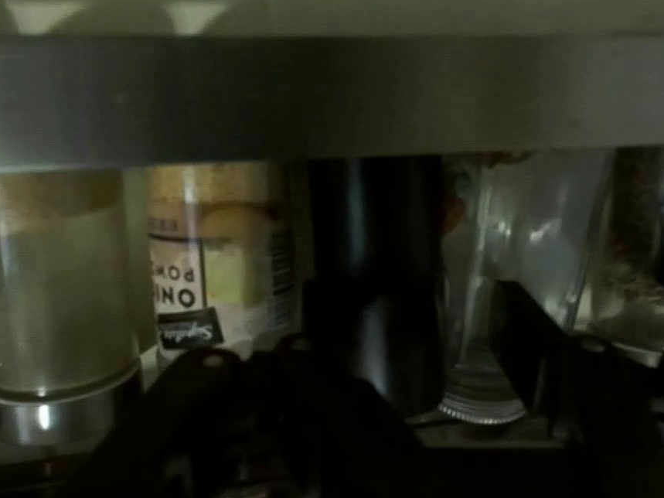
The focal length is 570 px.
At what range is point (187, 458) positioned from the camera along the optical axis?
0.306ft

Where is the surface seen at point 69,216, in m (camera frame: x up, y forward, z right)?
(0.009, 0.146, -0.069)

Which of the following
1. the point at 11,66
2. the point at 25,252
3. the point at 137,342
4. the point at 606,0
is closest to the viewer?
the point at 11,66

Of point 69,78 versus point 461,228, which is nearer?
point 69,78

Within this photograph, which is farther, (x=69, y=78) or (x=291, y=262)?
(x=291, y=262)

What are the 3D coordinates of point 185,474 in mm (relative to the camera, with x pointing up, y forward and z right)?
(-38, 94, -25)

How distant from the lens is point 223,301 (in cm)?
15.6

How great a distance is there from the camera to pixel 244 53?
0.362 ft

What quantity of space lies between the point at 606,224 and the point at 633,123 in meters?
0.056

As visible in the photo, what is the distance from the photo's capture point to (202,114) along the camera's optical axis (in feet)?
0.362

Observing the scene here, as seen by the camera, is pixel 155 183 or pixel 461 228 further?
pixel 461 228

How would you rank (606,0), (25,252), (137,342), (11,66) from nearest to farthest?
(11,66) < (25,252) < (137,342) < (606,0)

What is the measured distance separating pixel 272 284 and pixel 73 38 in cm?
8.5

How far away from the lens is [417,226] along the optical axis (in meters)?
0.152

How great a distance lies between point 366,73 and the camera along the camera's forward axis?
0.384 feet

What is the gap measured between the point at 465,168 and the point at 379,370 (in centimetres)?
6.3

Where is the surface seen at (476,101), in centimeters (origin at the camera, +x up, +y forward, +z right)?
(3.2, 12.4, 3.1)

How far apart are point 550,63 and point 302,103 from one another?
0.184ft

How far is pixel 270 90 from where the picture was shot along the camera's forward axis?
113 millimetres

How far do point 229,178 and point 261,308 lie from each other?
39 mm

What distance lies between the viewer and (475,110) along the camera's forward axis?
12.4 cm

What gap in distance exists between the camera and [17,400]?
149 millimetres

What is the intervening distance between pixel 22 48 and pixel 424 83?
0.078m
